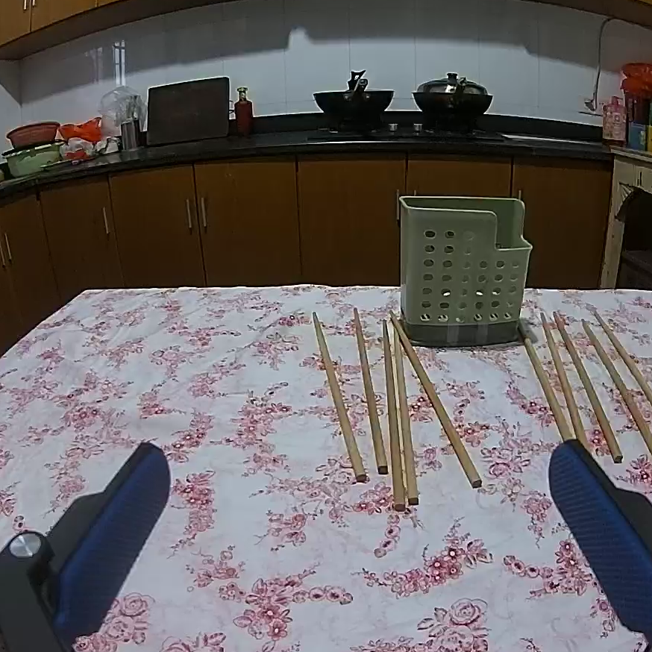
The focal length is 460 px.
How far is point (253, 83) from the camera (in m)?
1.881
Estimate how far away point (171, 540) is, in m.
0.245
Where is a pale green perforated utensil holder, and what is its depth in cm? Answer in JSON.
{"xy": [465, 249], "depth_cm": 42.8}
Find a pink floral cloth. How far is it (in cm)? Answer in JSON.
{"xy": [282, 609], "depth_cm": 20.8}
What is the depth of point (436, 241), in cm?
42.5
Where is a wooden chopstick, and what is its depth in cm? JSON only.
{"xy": [332, 377], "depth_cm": 42.0}
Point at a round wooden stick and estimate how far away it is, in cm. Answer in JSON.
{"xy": [643, 427], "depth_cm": 33.0}
